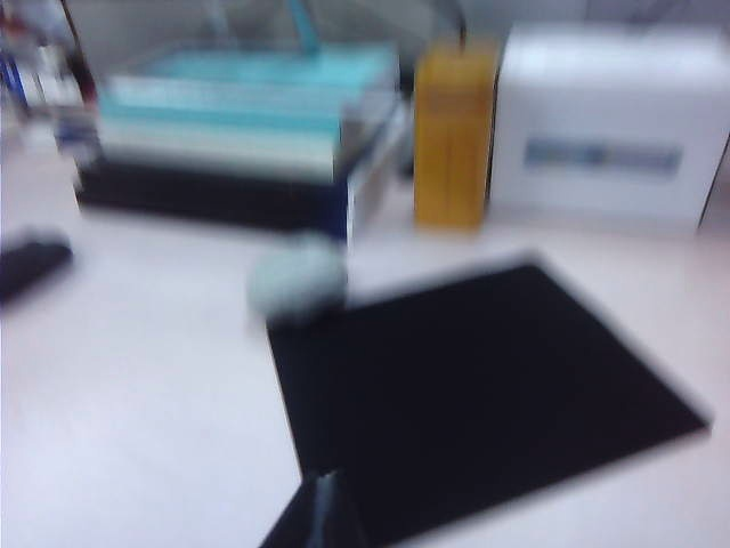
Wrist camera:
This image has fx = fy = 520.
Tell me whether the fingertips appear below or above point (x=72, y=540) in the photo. The fingertips appear above point (x=72, y=540) in the photo.
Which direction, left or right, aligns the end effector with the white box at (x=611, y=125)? Right for the white box at (x=611, y=125).
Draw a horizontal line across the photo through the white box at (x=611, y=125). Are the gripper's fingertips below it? Yes.
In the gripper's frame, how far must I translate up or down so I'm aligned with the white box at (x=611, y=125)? Move 0.034m down.
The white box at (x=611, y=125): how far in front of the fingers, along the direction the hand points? Looks like 0.352m.
